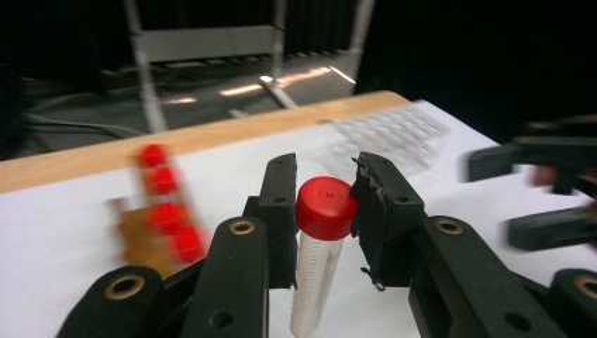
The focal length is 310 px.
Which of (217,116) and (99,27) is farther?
(99,27)

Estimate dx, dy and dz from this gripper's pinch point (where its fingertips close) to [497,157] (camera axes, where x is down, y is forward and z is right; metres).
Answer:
(-0.017, 0.112, 0.138)

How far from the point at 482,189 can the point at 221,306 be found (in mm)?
497

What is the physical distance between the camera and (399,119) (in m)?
0.450

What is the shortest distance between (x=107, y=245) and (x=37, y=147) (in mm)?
1414

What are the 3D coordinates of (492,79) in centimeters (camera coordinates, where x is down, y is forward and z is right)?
(-32.7, 110.3, 70.3)

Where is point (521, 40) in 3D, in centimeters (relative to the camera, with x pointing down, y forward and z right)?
(-42.2, 98.9, 72.7)

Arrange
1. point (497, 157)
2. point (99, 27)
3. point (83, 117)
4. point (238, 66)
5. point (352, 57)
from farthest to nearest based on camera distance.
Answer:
1. point (352, 57)
2. point (238, 66)
3. point (99, 27)
4. point (83, 117)
5. point (497, 157)

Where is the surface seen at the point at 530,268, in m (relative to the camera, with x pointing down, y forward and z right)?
(0.114, 0.350, 0.267)

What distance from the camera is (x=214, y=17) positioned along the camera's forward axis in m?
1.960

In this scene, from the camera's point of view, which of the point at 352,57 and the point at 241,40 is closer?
the point at 241,40

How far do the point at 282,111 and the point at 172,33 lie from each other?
4.082 feet

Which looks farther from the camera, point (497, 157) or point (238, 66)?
point (238, 66)

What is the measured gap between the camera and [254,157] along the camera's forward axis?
1.483 feet

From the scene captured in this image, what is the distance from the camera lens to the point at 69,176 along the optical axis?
0.407 meters

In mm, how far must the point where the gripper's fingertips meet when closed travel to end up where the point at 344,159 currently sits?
364

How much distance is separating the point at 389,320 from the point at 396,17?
1450 millimetres

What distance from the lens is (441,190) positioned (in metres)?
0.443

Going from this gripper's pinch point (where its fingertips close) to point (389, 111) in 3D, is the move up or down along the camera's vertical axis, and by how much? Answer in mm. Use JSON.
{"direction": "up", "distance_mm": 95}

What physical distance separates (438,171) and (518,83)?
791 mm

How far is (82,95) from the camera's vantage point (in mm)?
1707

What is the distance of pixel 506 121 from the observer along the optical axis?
41.93 inches

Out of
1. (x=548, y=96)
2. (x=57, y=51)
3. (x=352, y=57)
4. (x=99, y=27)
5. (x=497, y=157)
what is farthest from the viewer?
(x=352, y=57)

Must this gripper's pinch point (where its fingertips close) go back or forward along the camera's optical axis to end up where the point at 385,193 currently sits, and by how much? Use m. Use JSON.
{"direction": "back", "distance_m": 0.034}

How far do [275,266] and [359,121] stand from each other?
1.224 feet

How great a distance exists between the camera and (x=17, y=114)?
54.05 inches

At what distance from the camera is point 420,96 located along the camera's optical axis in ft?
4.842
